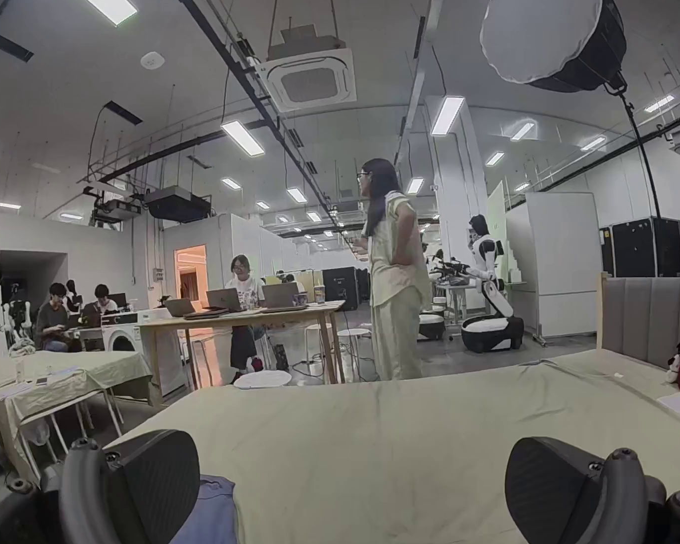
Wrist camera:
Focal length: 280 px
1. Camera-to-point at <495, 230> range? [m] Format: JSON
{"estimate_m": 3.66}
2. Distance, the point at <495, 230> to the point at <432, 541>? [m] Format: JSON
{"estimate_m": 4.09}
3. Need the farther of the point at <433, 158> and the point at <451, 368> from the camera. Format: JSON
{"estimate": "point at <433, 158>"}
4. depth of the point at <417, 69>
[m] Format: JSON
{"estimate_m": 3.73}
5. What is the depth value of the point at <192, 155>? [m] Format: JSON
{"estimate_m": 6.64}
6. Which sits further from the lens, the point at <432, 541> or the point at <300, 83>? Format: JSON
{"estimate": "point at <300, 83>"}
